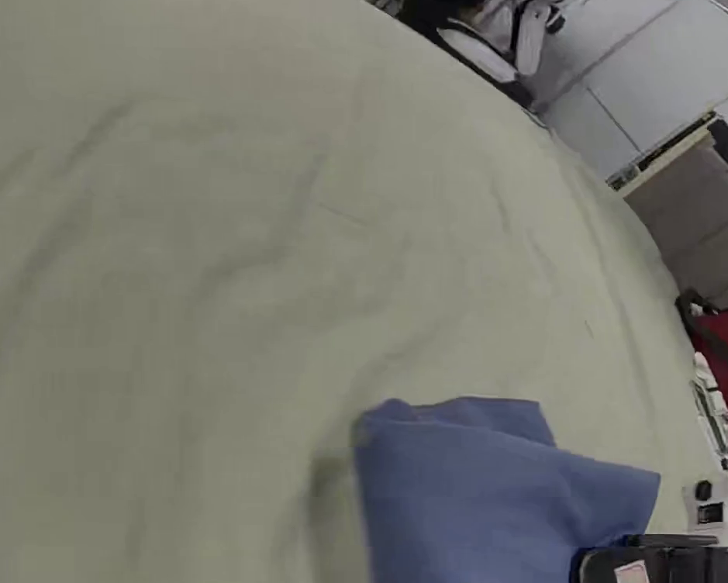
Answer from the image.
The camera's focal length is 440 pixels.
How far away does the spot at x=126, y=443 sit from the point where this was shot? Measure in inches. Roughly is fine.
6
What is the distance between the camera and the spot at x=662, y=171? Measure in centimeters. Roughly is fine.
114
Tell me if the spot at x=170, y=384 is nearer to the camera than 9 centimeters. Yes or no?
No.
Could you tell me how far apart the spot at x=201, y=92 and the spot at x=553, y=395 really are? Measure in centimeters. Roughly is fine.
35
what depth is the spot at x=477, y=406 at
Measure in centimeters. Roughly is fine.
23
